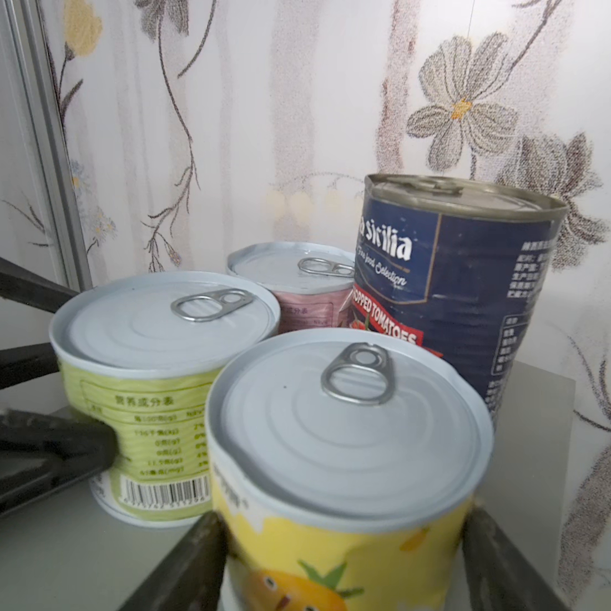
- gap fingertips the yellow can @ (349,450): 2.3 centimeters
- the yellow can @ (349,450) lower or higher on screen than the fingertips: higher
